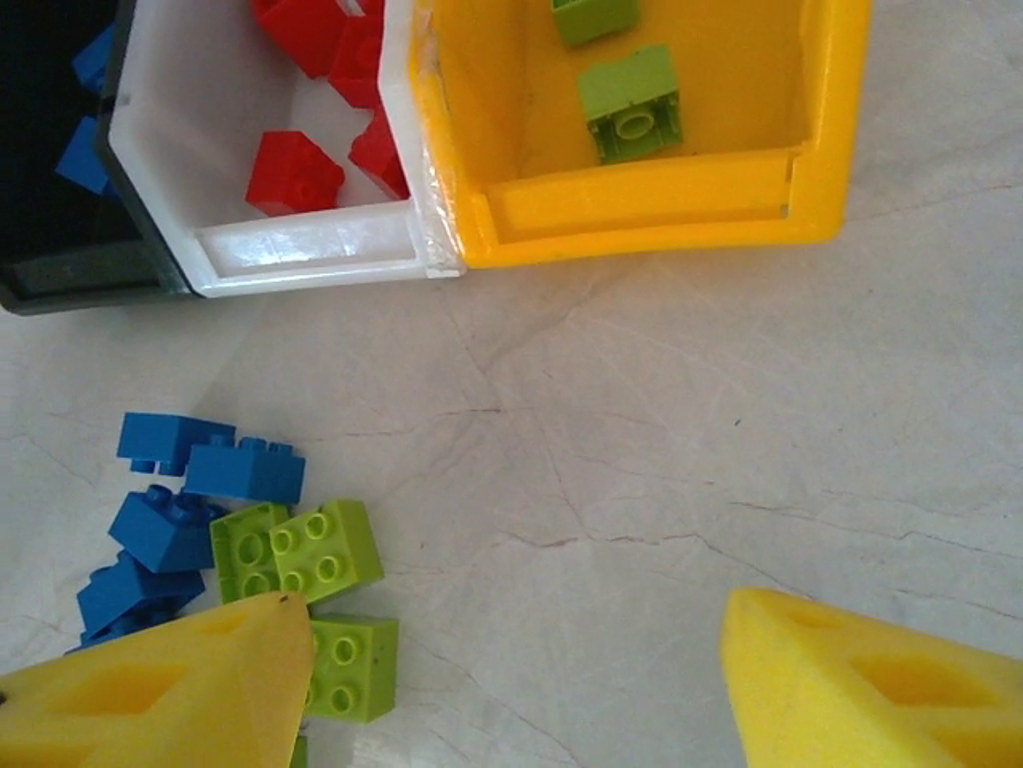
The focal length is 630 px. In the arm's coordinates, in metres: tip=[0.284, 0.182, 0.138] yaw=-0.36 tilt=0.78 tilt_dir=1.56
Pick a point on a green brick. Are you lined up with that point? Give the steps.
Green brick: pixel (354, 684)
Spot straight below the gripper: (633, 584)
Offset right in the image ~ -0.095 m
Offset up in the image ~ -0.032 m
Image right, in the arm's axes = (cos(yaw), sin(yaw)) = (cos(-0.36), sin(-0.36)) = (0.936, -0.352)
Image up, in the arm's axes = (-sin(yaw), cos(yaw)) = (0.352, 0.936)
Move = offset right * image right + offset up * image up = -0.095 * (0.936, -0.352) + (-0.032) * (0.352, 0.936) = (-0.100, 0.003) m
Target = tip + move = (0.284, 0.182) + (-0.100, 0.003) = (0.184, 0.185) m
Distance to move = sqrt((-0.100)**2 + 0.003**2) = 0.100 m
Lined up (within 0.02 m)? 0.100 >= 0.02, so no
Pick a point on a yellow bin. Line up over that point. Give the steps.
Yellow bin: pixel (769, 72)
Spot straight below the gripper: (633, 584)
Offset right in the image ~ 0.061 m
Offset up in the image ~ 0.177 m
Image right, in the arm's axes = (cos(yaw), sin(yaw)) = (cos(-0.36), sin(-0.36)) = (0.936, -0.352)
Image up, in the arm's axes = (-sin(yaw), cos(yaw)) = (0.352, 0.936)
Move = offset right * image right + offset up * image up = 0.061 * (0.936, -0.352) + 0.177 * (0.352, 0.936) = (0.119, 0.144) m
Target = tip + move = (0.284, 0.182) + (0.119, 0.144) = (0.403, 0.326) m
Distance to move = sqrt(0.119**2 + 0.144**2) = 0.187 m
Lined up before moving (within 0.02 m)? 0.187 >= 0.02, so no
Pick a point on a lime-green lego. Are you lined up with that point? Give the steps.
Lime-green lego: pixel (630, 95)
Spot straight below the gripper: (633, 584)
Offset right in the image ~ 0.014 m
Offset up in the image ~ 0.157 m
Image right, in the arm's axes = (cos(yaw), sin(yaw)) = (cos(-0.36), sin(-0.36)) = (0.936, -0.352)
Image up, in the arm's axes = (-sin(yaw), cos(yaw)) = (0.352, 0.936)
Move = offset right * image right + offset up * image up = 0.014 * (0.936, -0.352) + 0.157 * (0.352, 0.936) = (0.068, 0.142) m
Target = tip + move = (0.284, 0.182) + (0.068, 0.142) = (0.352, 0.324) m
Distance to move = sqrt(0.068**2 + 0.142**2) = 0.157 m
Lined up (within 0.02 m)? 0.157 >= 0.02, so no
